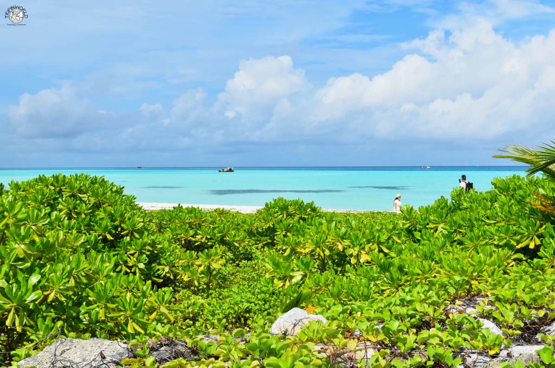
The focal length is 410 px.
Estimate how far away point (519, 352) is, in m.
2.900
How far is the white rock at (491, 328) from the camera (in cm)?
332.2
